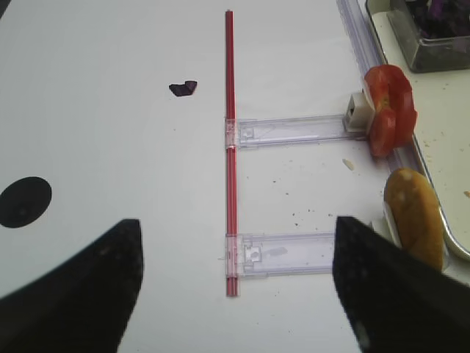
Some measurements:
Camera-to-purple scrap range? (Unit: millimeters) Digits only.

454

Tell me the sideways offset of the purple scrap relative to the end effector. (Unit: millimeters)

left by 63

